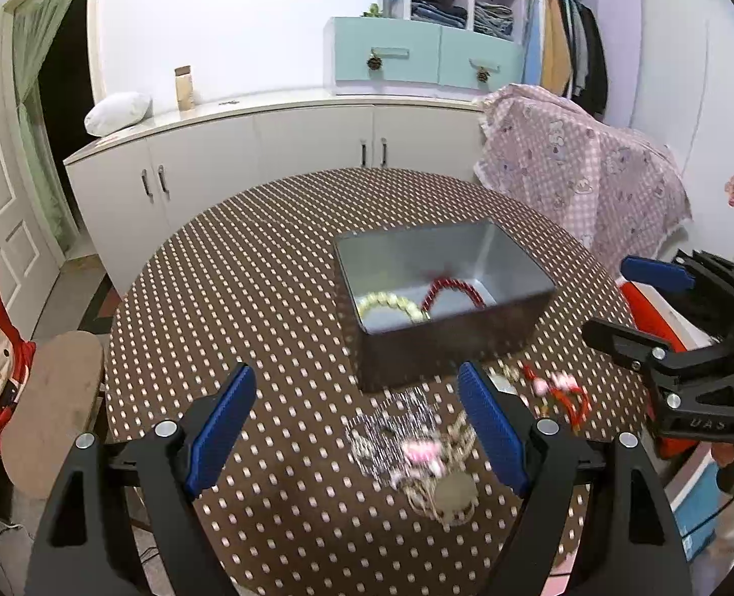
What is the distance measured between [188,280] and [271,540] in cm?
24.9

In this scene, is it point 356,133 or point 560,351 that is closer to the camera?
point 560,351

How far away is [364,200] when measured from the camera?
0.406m

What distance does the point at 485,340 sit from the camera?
7.74 inches

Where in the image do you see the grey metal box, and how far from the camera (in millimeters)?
(457, 334), 181 millimeters

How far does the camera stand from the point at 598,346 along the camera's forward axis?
0.130 metres

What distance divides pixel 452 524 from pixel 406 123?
1.025 metres

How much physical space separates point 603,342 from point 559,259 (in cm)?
23.6

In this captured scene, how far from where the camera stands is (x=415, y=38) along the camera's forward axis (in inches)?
29.98

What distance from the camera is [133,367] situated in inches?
7.80

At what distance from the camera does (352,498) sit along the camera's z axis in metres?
0.150

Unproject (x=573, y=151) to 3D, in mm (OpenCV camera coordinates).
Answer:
(570, -390, 648)

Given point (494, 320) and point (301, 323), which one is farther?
point (301, 323)

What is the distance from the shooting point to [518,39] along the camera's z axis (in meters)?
0.788

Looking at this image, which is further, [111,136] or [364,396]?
[111,136]

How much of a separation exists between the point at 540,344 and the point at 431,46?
1.050 metres

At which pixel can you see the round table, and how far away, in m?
(264, 294), 0.268 m

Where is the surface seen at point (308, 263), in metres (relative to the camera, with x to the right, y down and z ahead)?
(-0.057, -0.034, 0.302)

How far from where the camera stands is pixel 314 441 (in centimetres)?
17.7
